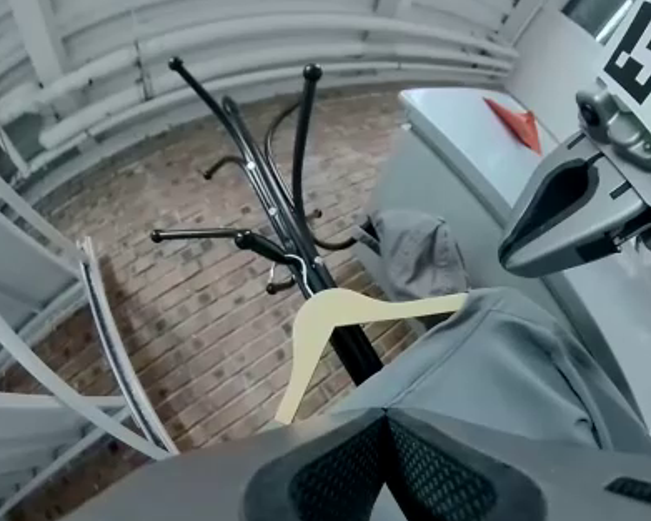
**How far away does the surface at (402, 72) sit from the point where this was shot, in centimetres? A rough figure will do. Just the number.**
162

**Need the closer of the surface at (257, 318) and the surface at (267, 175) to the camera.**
surface at (267, 175)

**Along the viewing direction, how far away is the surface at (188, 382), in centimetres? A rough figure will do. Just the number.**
70

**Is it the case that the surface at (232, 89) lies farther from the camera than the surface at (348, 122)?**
no

